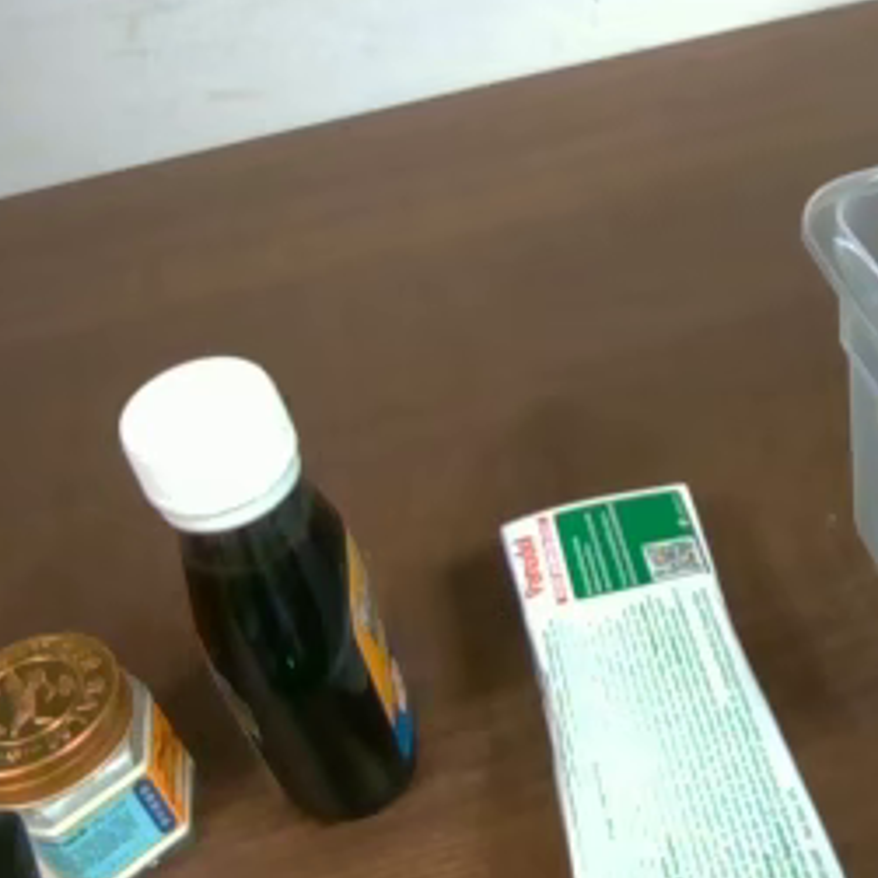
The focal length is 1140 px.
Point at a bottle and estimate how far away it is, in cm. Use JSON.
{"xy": [271, 554], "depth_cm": 22.1}
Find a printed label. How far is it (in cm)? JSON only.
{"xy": [379, 662], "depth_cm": 25.6}
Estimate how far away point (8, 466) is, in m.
0.397
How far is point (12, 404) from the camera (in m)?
0.428
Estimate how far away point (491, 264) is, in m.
0.458
